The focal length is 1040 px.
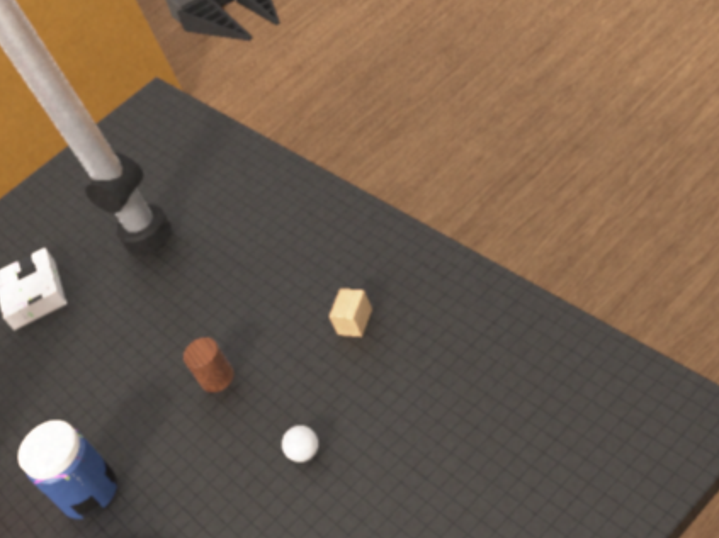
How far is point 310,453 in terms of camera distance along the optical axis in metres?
1.105

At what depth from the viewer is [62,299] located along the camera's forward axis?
4.566ft

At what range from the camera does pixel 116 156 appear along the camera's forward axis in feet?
4.407

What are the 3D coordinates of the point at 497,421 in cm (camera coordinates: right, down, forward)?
(14.4, 16.0, 108.9)

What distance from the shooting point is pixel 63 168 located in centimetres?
160.5

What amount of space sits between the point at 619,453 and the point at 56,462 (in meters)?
0.575

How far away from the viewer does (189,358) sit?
1197mm

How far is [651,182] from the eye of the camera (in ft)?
7.024

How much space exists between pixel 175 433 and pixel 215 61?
1.857m

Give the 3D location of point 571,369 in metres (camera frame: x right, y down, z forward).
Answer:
(0.226, 0.107, 1.106)

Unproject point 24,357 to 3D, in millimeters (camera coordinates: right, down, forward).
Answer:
(-436, 115, 1354)

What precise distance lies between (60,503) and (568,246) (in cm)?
125.3

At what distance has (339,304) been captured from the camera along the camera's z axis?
47.68 inches

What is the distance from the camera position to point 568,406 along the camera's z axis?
1077 millimetres

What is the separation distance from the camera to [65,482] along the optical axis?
3.605 ft
